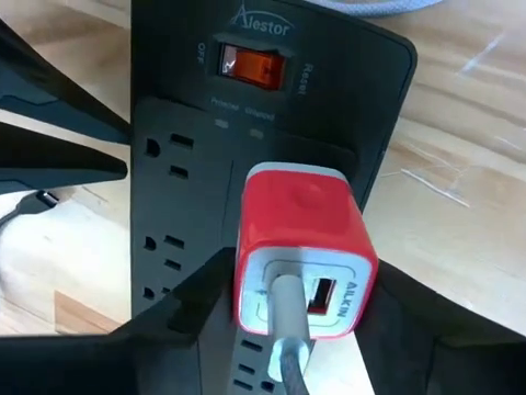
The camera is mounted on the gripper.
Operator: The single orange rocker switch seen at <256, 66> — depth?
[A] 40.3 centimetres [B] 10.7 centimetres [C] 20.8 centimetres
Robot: B
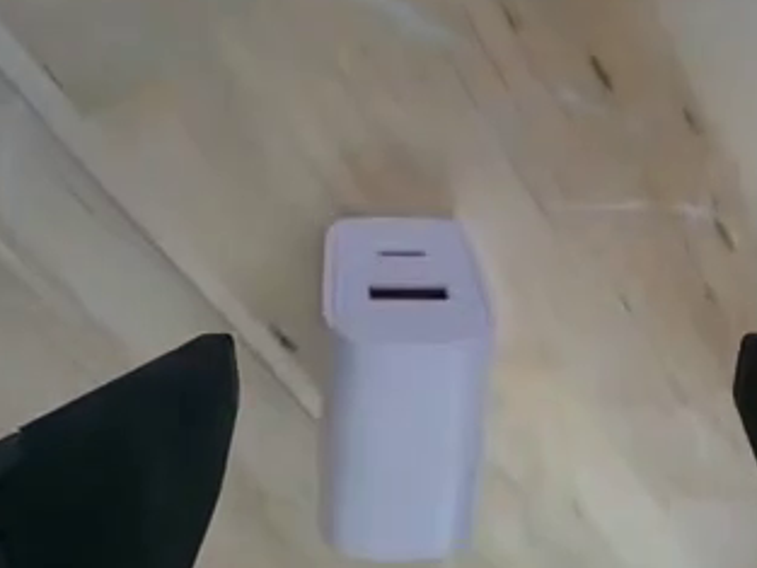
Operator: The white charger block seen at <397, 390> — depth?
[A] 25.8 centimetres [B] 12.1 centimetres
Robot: B
